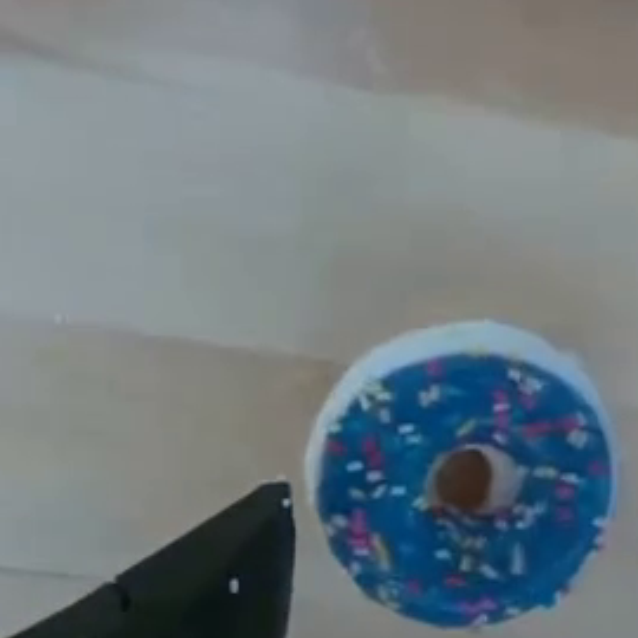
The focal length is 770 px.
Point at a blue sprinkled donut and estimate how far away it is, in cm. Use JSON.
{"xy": [452, 565], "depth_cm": 11.3}
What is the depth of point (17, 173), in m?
0.118
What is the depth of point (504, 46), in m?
0.120
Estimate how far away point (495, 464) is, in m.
0.112
